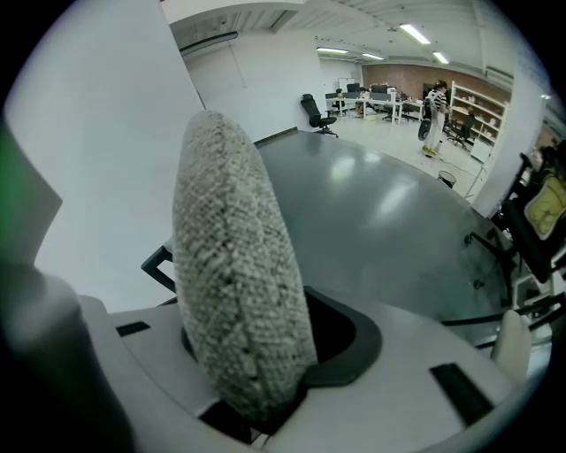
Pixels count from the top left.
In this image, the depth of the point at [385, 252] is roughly seventy-one centimetres.
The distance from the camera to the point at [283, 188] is one hundred thirty-six centimetres.
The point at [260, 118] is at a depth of two hundred twenty-eight centimetres.
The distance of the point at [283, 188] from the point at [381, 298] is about one hundred twenty-three centimetres.
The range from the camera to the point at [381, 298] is fifty-six centimetres.
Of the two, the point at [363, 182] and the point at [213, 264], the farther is the point at [363, 182].
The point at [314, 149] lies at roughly one hundred eighty-six centimetres from the camera.
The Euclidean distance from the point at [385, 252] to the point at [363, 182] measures seventy-four centimetres.
